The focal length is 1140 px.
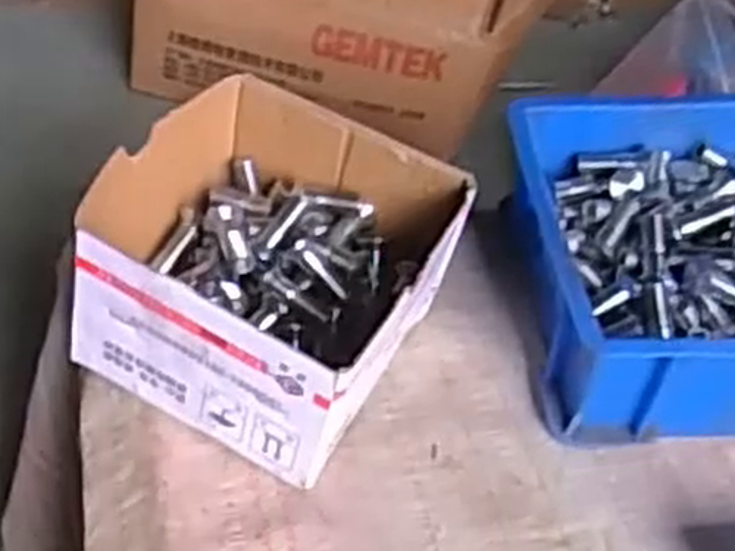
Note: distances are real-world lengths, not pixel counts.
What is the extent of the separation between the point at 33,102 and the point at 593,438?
2.647ft

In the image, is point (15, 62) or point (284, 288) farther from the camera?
point (15, 62)

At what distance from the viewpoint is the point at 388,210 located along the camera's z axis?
21.87 inches

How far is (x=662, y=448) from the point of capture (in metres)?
0.55

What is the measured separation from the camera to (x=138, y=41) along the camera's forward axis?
113.5cm

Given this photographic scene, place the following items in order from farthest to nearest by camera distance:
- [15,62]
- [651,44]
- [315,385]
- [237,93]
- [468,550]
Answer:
[15,62], [651,44], [237,93], [468,550], [315,385]

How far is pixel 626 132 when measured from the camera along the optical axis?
2.007 feet

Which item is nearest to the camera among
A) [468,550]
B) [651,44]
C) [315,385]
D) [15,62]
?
[315,385]

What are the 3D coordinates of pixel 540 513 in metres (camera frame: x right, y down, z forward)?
(0.075, 0.105, 0.512)

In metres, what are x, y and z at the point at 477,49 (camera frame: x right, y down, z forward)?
(0.102, -0.214, 1.095)

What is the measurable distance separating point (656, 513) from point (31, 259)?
676 mm

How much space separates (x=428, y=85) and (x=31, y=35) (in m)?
0.44

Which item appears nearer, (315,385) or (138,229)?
(315,385)

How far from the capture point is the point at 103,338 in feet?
1.63

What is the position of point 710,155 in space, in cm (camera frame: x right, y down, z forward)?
(17.8, -6.3, 61.5)

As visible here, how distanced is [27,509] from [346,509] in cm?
28.2

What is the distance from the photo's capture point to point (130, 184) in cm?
50.9

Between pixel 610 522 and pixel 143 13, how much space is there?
77.8cm

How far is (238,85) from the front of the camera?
0.56 m

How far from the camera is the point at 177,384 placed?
492mm

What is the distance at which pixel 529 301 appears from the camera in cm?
59.9

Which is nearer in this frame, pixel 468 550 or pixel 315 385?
pixel 315 385
